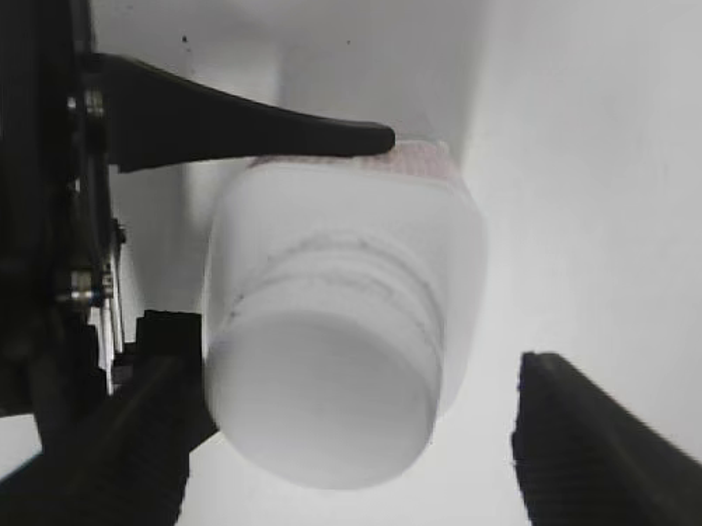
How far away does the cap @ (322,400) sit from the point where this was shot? approximately 114 millimetres
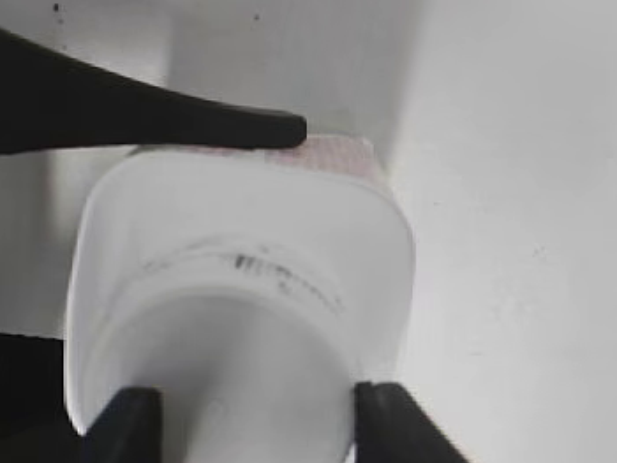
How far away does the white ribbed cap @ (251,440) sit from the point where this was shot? approximately 118 millimetres
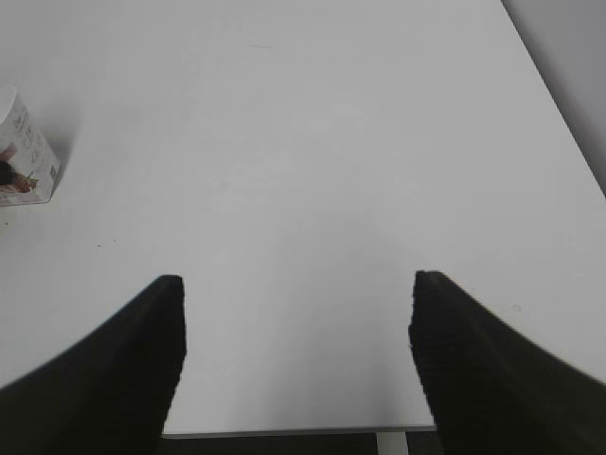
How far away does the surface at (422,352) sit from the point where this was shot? approximately 113 millimetres
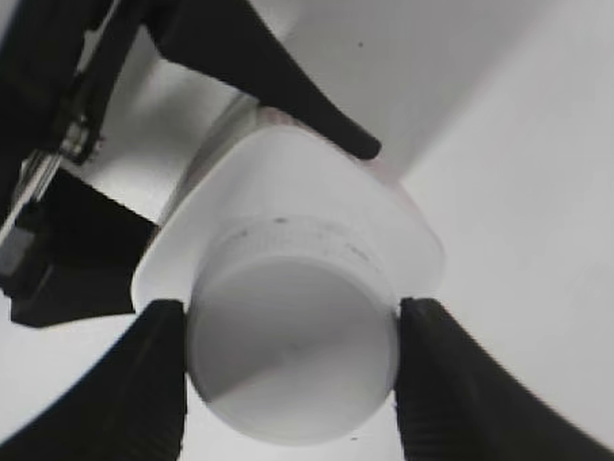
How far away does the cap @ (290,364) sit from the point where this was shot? approximately 112 millimetres
